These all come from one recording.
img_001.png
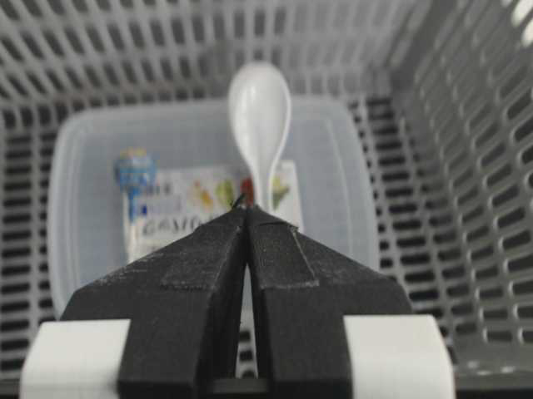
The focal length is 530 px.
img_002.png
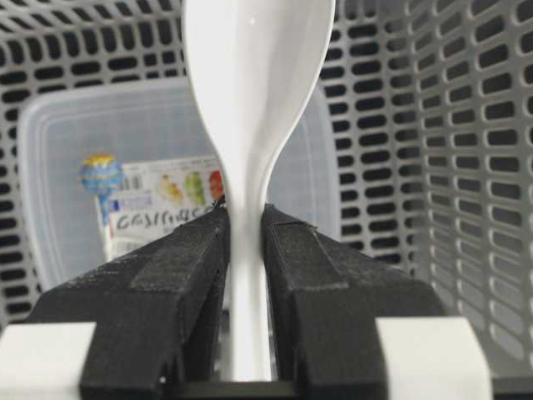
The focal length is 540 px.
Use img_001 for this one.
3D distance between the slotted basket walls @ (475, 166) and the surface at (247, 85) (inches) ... 6.6
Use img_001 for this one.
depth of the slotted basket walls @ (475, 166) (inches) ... 14.6
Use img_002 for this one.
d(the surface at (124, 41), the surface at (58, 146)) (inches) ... 4.2
